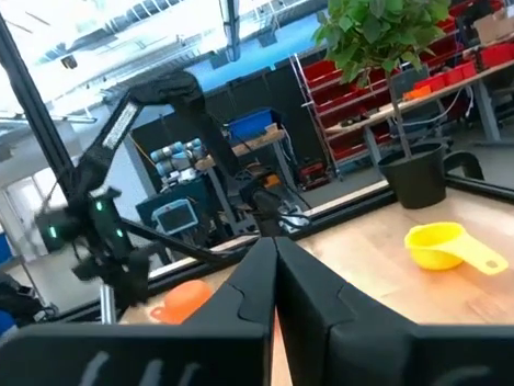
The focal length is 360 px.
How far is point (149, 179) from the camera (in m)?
4.663
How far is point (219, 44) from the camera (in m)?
4.709
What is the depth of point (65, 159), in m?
0.726
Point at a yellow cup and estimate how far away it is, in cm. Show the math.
Location: (441, 245)
Endpoints: (455, 265), (458, 223)
Size in pixels = sqrt((458 - 455)^2 + (265 - 223)^2) = 42 px
True size ≈ 5.3 cm
Distance from the camera = focal length * true size / size in pixels = 360 * 5.3 / 42 = 45.4 cm
